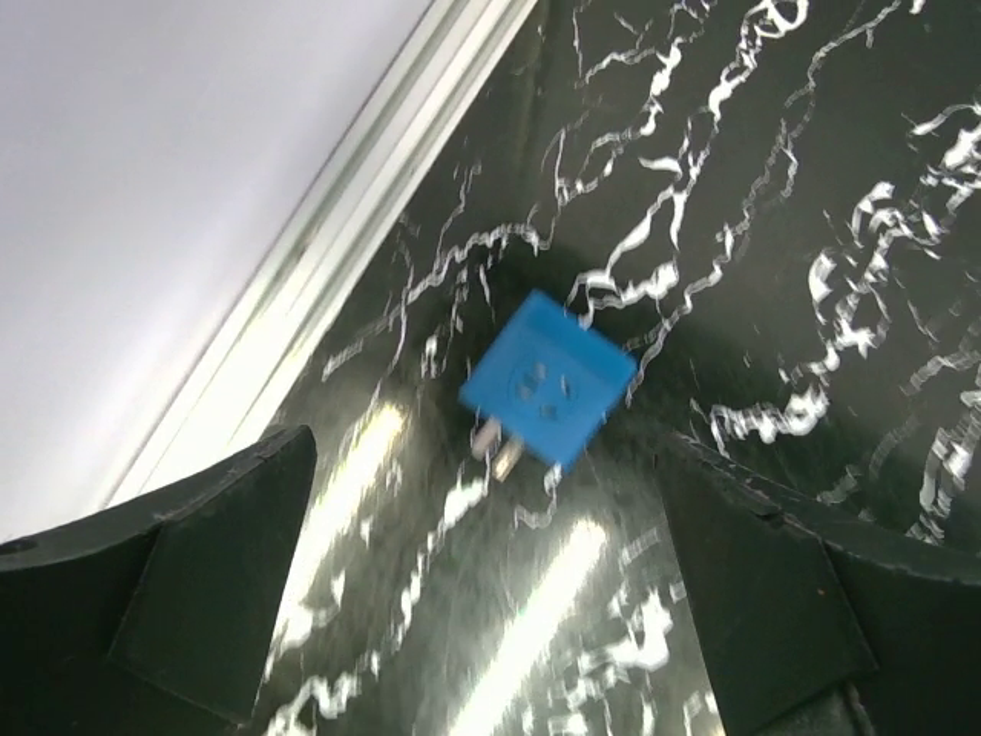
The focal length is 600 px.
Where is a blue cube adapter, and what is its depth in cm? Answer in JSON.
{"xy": [549, 379], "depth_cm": 26.6}
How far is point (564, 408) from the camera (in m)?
0.266
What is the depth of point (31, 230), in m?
0.198
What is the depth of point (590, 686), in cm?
32.2
